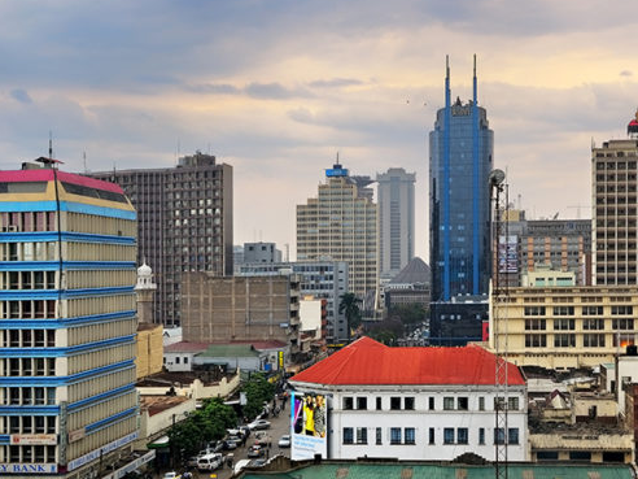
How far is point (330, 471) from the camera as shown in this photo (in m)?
69.5

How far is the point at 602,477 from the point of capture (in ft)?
225

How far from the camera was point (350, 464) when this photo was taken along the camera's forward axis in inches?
2800

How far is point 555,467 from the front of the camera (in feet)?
230

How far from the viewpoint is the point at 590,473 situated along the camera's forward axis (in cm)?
6951

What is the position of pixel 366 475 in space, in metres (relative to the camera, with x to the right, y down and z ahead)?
(3.10, 15.43, 68.68)

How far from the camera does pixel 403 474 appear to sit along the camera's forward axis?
68805 mm

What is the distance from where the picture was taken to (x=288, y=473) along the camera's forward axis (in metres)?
69.2

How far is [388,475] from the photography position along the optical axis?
68.4 metres

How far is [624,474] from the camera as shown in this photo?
6888 centimetres
